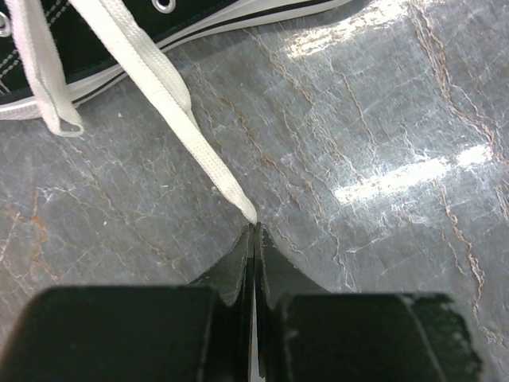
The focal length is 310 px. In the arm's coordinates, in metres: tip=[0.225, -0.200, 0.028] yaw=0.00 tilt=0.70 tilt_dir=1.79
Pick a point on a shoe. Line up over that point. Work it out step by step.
Shoe: pixel (120, 36)
Going straight down, the gripper lands at: (262, 219)
Gap right in the picture ≈ -0.048 m
Gap up in the picture ≈ 0.083 m
Picture right, in the arm's axes = (cos(yaw), sin(yaw)) = (cos(0.00), sin(0.00)) = (1.000, 0.000)
Picture up, in the arm's axes = (-sin(yaw), cos(yaw)) = (0.000, 1.000)
Move = gap right × picture right + gap up × picture up = -0.048 × (1.000, 0.000) + 0.083 × (0.000, 1.000) = (-0.048, 0.083) m
New position = tip + move = (0.225, -0.200) + (-0.048, 0.083) = (0.177, -0.117) m
Length of the move = √((-0.048)² + 0.083²) = 0.096 m
Lined up to begin with (within 0.02 m)? 0.096 ≥ 0.02, so no
